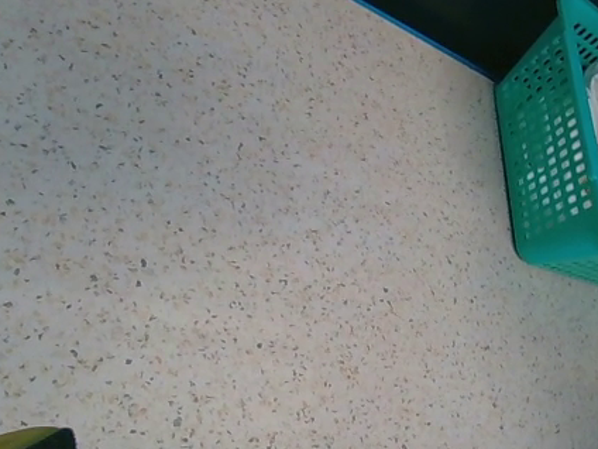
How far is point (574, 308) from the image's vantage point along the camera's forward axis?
1.673 ft

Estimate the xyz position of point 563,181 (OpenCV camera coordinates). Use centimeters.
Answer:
(21.5, -3.5, 43.4)

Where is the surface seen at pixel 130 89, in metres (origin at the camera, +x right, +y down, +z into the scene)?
(-0.096, -0.077, 0.326)

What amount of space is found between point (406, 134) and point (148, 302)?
262 mm

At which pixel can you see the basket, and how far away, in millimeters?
[560,181], 438 millimeters

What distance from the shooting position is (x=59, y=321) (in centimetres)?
26.2

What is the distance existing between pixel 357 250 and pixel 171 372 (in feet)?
0.512

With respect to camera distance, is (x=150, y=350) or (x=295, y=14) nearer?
(x=150, y=350)

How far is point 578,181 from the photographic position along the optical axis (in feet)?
1.374

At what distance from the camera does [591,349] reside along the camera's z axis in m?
0.503

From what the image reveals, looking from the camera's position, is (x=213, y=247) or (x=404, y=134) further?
(x=404, y=134)

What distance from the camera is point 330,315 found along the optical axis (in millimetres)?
348

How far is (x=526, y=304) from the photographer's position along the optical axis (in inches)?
18.46

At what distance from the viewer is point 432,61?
1.675 feet

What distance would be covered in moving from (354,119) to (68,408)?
28.1 centimetres

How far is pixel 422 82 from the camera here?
491mm

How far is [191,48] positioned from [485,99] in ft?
1.030

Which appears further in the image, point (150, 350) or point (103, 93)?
point (103, 93)
